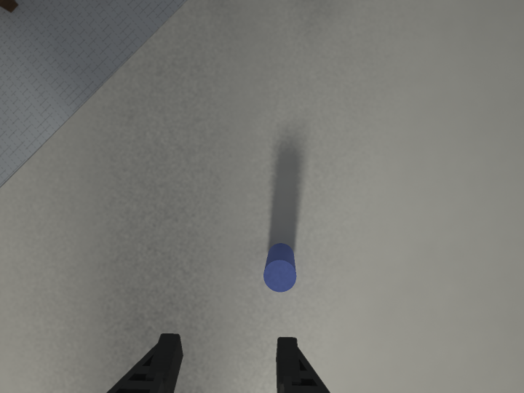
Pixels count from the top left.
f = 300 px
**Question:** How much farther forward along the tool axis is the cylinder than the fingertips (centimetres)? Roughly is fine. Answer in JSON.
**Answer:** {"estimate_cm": 6}

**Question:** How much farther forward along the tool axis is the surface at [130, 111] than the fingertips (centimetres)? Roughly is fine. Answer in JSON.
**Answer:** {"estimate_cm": 15}

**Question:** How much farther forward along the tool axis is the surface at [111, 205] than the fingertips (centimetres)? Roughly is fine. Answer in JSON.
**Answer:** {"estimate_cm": 12}

